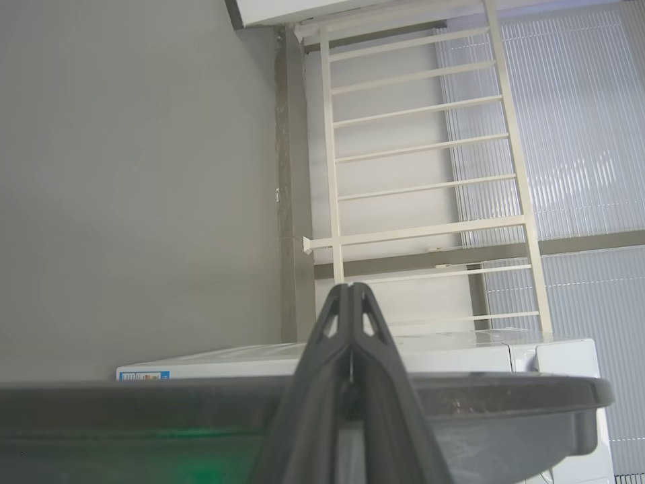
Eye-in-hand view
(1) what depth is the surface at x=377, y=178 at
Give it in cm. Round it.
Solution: 138
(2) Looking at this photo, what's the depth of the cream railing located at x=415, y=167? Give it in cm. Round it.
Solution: 134
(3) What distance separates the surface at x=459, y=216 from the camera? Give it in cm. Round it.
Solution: 126
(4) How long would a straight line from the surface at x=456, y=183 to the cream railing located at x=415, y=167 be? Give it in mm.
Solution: 180
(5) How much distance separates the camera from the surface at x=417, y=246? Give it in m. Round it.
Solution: 1.30
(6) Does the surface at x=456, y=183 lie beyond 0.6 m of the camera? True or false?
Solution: true
